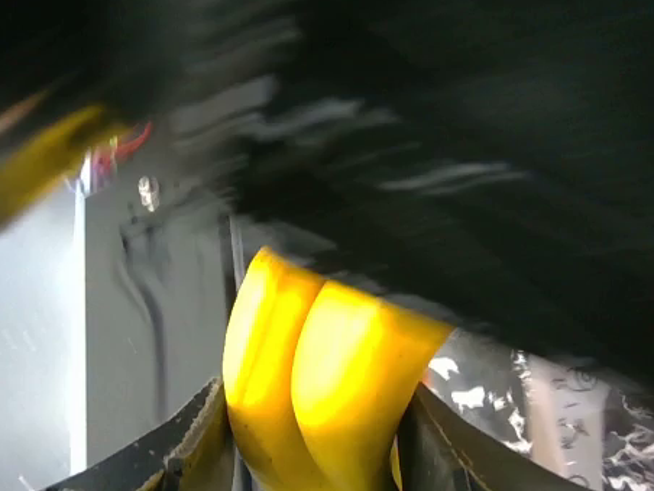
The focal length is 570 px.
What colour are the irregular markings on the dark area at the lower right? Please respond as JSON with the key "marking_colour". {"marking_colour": "white"}
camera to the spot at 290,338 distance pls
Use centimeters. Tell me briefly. 11.5 centimeters or so.
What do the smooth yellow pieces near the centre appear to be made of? Rubber or plastic
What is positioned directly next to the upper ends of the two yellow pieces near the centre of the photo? A large dark, shiny object
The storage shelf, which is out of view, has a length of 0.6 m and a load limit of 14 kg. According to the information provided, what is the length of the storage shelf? 0.6 m
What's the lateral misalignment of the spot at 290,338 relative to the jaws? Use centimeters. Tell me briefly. It comes to 0.5 centimeters to the left.
